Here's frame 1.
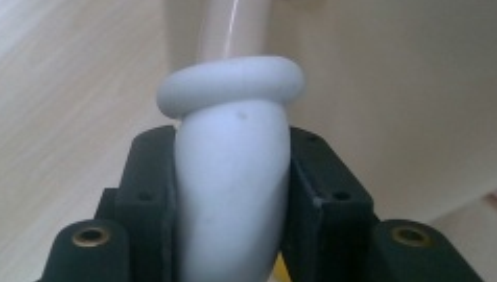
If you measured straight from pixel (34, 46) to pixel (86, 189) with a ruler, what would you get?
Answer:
12.4 centimetres
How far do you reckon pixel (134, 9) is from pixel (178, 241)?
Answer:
30.5 centimetres
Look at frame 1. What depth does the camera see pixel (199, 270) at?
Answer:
8.2 centimetres
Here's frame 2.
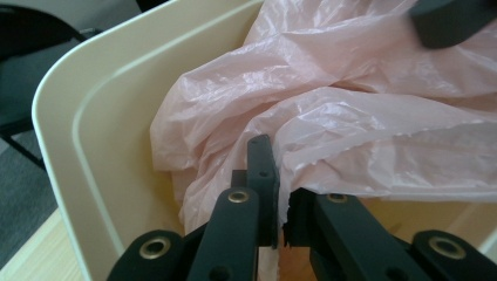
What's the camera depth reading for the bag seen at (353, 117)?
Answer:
9.0 centimetres
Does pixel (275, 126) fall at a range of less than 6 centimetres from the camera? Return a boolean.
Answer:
false
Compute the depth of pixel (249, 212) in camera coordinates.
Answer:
6.5 centimetres
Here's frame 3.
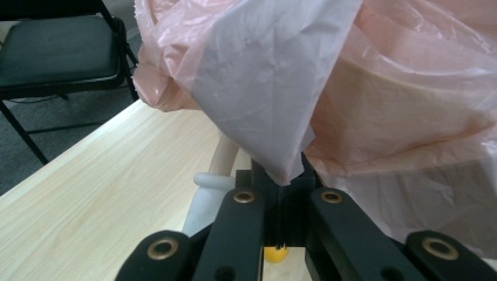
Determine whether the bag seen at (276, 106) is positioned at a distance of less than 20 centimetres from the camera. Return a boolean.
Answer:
true
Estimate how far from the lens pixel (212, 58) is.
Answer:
7.2 centimetres
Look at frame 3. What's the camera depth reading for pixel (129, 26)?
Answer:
166.4 centimetres
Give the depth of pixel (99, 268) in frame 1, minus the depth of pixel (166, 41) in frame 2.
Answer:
-8.6 centimetres
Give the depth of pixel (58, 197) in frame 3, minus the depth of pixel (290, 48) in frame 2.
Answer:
21.7 centimetres
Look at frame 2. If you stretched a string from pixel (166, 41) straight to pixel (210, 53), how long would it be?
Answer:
3.1 centimetres
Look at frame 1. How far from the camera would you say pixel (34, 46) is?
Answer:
31.9 centimetres
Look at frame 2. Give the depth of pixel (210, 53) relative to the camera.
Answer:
17.0 centimetres
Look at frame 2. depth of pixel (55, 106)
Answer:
11.4 centimetres
